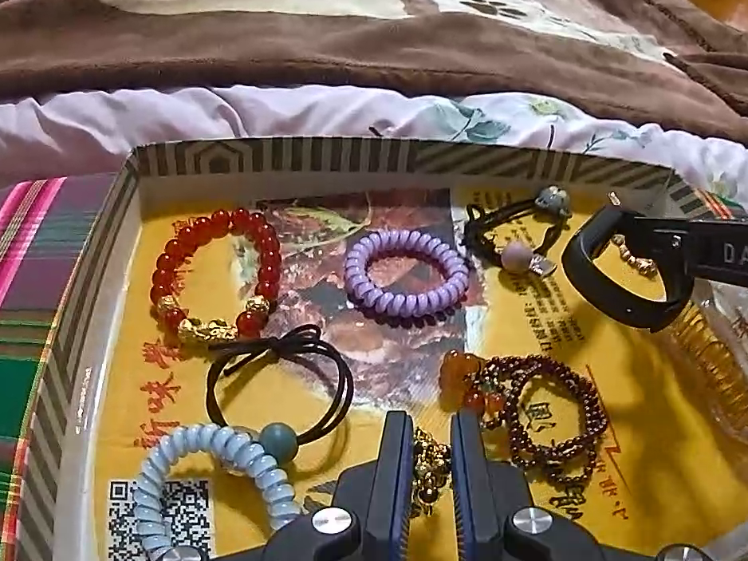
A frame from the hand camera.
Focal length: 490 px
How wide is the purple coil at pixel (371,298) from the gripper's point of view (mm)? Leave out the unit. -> 53
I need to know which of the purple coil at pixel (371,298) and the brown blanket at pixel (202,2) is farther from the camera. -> brown blanket
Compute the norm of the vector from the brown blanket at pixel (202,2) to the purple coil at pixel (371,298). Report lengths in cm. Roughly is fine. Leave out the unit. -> 65
